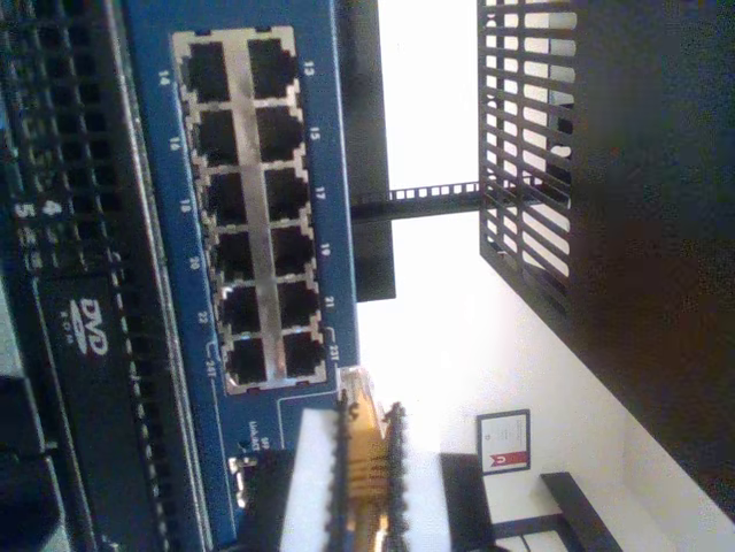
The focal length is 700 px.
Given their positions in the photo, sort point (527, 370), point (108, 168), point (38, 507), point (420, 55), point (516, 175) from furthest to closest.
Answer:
1. point (527, 370)
2. point (420, 55)
3. point (516, 175)
4. point (38, 507)
5. point (108, 168)

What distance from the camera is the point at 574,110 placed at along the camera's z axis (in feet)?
1.324

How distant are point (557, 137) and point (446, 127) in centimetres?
204.4

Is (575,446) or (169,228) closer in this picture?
(169,228)

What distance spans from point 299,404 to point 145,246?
0.198 ft

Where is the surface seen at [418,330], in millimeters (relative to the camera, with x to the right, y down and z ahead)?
(261, 350, 4257)

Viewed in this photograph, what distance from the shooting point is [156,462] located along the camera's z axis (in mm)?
174

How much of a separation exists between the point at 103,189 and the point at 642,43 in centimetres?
26.6

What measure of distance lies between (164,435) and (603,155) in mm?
284

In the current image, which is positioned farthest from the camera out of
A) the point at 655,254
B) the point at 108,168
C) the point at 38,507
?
the point at 655,254

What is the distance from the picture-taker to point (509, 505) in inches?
190.03

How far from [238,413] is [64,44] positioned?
9.7 centimetres

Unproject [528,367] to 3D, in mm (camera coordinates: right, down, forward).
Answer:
(985, 607, 4512)

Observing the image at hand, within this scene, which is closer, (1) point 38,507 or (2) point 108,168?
(2) point 108,168

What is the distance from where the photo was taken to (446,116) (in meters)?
2.419

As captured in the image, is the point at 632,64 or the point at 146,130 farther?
the point at 632,64

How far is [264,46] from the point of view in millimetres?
156

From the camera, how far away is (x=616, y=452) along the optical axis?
4.933 m

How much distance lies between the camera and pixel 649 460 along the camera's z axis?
14.927ft

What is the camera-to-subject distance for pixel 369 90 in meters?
1.639

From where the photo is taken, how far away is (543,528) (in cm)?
461.2

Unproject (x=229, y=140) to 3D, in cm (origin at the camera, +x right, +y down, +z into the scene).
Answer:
(-3.4, -3.1, 16.4)

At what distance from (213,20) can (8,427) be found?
104mm
